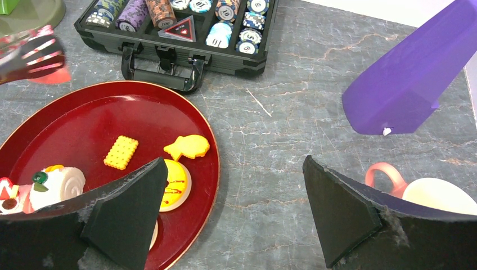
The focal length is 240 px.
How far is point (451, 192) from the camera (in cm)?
25.6
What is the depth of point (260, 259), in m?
0.303
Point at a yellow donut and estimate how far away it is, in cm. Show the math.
Position in the image: (179, 184)
Edge pixels: (174, 208), (179, 162)
Size in the image = sqrt((179 - 174)**2 + (208 - 162)**2) = 46 px
True size ~ 5.9 cm
Distance = focal length * true size / size in the image = 240 * 5.9 / 46 = 30.8 cm
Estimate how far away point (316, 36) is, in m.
0.500
